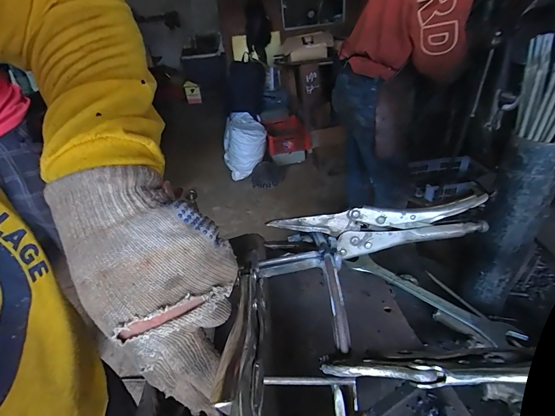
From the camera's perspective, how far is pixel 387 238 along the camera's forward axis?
0.978ft

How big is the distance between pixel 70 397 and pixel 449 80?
1.19 m

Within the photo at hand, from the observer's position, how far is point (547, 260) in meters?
0.45

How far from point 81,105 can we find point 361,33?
1.19 meters

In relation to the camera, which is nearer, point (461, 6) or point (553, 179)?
point (553, 179)

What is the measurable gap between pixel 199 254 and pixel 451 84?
1121 mm

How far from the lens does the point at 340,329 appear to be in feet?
0.73

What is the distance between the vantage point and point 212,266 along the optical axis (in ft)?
0.66

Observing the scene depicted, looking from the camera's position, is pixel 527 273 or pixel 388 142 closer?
pixel 527 273

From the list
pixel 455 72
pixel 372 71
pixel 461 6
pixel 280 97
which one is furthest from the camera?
pixel 280 97

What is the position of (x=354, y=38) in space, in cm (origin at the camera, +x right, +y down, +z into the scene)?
(29.3, -64.5, 119.3)

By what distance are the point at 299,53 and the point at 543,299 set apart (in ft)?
7.67

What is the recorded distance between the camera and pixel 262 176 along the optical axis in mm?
2279

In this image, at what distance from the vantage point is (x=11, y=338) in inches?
8.41

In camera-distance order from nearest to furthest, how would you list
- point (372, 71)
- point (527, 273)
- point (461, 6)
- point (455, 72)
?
point (527, 273), point (461, 6), point (455, 72), point (372, 71)

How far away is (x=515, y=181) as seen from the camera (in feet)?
0.97

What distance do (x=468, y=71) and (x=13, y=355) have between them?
1.18 meters

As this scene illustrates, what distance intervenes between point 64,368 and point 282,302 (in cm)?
22.9

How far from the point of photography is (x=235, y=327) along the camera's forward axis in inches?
8.20

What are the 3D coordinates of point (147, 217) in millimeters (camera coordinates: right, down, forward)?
(-80, 6, 194)

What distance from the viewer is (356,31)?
116.6 cm

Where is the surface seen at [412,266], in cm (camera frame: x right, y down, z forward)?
(19.6, 8.5, 45.5)

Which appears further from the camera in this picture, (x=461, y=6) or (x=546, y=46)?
(x=461, y=6)
